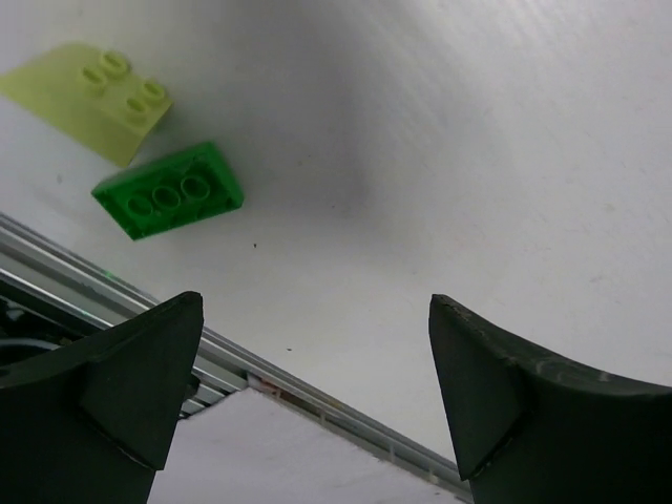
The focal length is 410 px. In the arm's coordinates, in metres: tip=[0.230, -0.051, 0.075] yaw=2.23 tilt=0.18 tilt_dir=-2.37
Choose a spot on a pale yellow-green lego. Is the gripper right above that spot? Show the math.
Pale yellow-green lego: at (82, 88)
Where the gripper would land: (320, 201)
Offset right in the picture ≈ -0.080 m
Offset up in the picture ≈ 0.063 m
Picture right, in the arm's axes = (cos(yaw), sin(yaw)) = (cos(2.23), sin(2.23)) = (-0.612, 0.790)
Picture up, in the arm's axes = (-sin(yaw), cos(yaw)) = (-0.790, -0.612)
Move = offset right × picture right + offset up × picture up = -0.080 × (-0.612, 0.790) + 0.063 × (-0.790, -0.612) = (-0.001, -0.102) m
New position = tip + move = (0.230, -0.051) + (-0.001, -0.102) = (0.229, -0.153) m
Distance to move = √((-0.001)² + (-0.102)²) = 0.102 m
Lined up (within 0.02 m)? 0.102 ≥ 0.02, so no
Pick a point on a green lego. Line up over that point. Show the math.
Green lego: at (190, 186)
Where the gripper would land: (320, 201)
Offset right in the picture ≈ -0.059 m
Offset up in the picture ≈ 0.013 m
Picture right, in the arm's axes = (cos(yaw), sin(yaw)) = (cos(2.23), sin(2.23)) = (-0.612, 0.790)
Picture up, in the arm's axes = (-sin(yaw), cos(yaw)) = (-0.790, -0.612)
Move = offset right × picture right + offset up × picture up = -0.059 × (-0.612, 0.790) + 0.013 × (-0.790, -0.612) = (0.026, -0.055) m
New position = tip + move = (0.230, -0.051) + (0.026, -0.055) = (0.256, -0.106) m
Distance to move = √(0.026² + (-0.055)²) = 0.061 m
Already lined up (within 0.02 m)? 0.061 ≥ 0.02, so no
